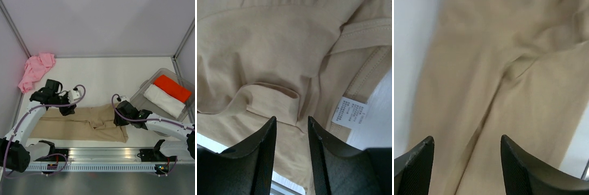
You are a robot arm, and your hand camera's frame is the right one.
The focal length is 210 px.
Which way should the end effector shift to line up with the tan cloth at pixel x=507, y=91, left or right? right
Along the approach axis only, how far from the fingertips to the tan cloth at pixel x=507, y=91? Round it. 5 inches
